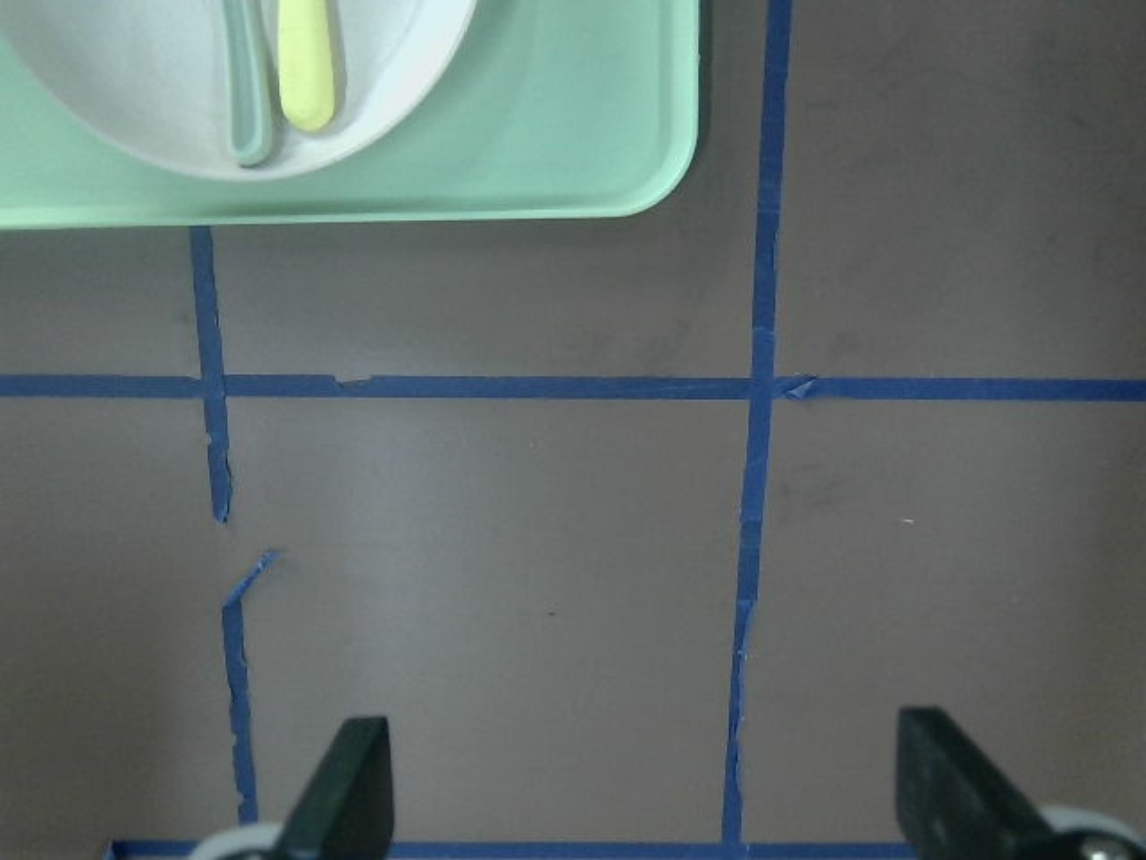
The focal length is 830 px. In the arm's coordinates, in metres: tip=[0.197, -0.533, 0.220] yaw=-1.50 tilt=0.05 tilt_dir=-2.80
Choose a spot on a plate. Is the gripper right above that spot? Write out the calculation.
Plate: at (133, 67)
Spot straight below the gripper: (600, 487)
Error right in the image ~ -0.186 m
Error up in the image ~ 0.184 m
Image right, in the arm's axes = (cos(yaw), sin(yaw)) = (cos(-1.50), sin(-1.50)) = (0.071, -0.997)
Image up, in the arm's axes = (-sin(yaw), cos(yaw)) = (0.997, 0.071)
Move = error right * image right + error up * image up = -0.186 * (0.071, -0.997) + 0.184 * (0.997, 0.071) = (0.170, 0.199) m
Target = tip + move = (0.197, -0.533) + (0.170, 0.199) = (0.367, -0.334) m
Distance to move = sqrt(0.170**2 + 0.199**2) = 0.262 m
Lined up (within 0.02 m)? 0.262 >= 0.02, so no
